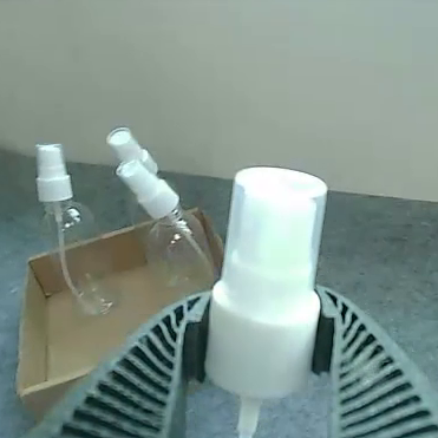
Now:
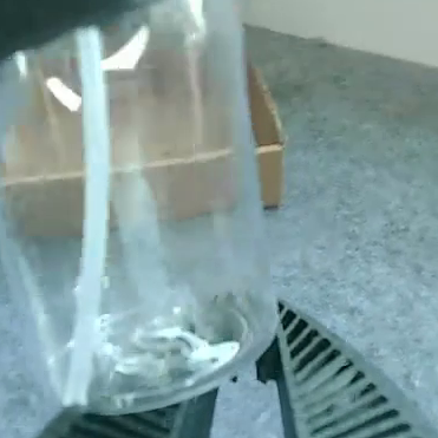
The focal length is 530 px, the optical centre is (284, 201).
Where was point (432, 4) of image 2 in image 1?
[352, 149]
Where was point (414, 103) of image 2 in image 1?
[353, 233]
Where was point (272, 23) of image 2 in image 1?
[225, 174]
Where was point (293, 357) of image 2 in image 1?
on the gripper
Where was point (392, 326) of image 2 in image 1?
out of view
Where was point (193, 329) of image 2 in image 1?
out of view
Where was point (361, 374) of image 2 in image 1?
on the gripper
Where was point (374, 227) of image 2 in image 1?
hidden
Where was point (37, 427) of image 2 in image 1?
out of view
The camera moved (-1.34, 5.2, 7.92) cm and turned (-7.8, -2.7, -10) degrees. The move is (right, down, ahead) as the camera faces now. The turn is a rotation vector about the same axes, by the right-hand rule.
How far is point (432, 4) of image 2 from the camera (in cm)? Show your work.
In image 1: (352, 149)
Lens distortion: small
With the camera's turn undone = (352, 149) rotated by (7.8, 2.7, 10) degrees = (394, 90)
Disparity in y = 90 - 4 = 86 px
Pixels from centre = 90 - 201 = -111 px
Depth = (focal length * move down - pixels from centre * move ahead) / disparity = (530 * 5.2 - (-111) * 7.92) / 86 = (2756 - (-879.12)) / 86 = 3635.12 / 86 = 42.3 cm
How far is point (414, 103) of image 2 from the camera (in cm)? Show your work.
In image 1: (353, 233)
Lens distortion: small
With the camera's turn undone = (353, 233) rotated by (7.8, 2.7, 10) degrees = (378, 175)
Disparity in y = 175 - 103 = 72 px
Pixels from centre = 175 - 201 = -26 px
Depth = (focal length * move down - pixels from centre * move ahead) / disparity = (530 * 5.2 - (-26) * 7.92) / 72 = (2756 - (-205.92)) / 72 = 2961.92 / 72 = 41.1 cm
